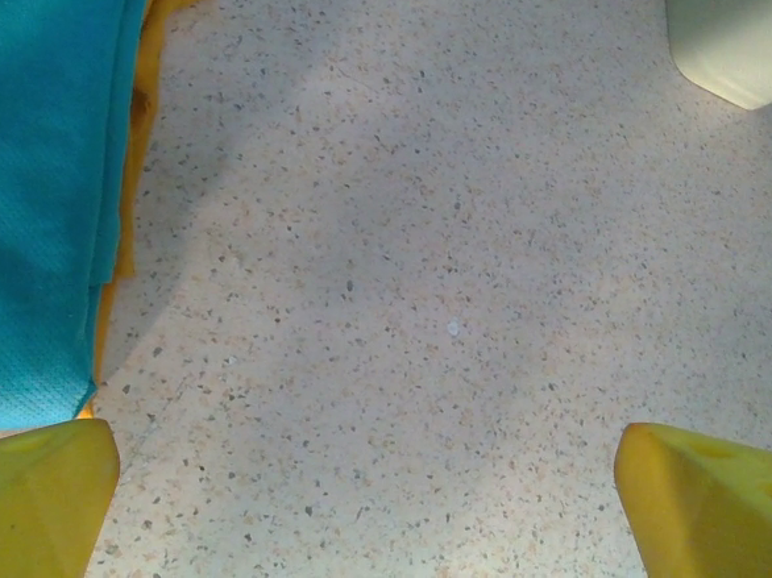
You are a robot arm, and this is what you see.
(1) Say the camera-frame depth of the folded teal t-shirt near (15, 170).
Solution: Around 5.9 inches
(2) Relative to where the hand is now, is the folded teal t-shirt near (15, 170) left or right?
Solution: Left
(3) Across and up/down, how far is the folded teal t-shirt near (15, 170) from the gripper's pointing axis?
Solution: 4.1 inches left, 1.1 inches up
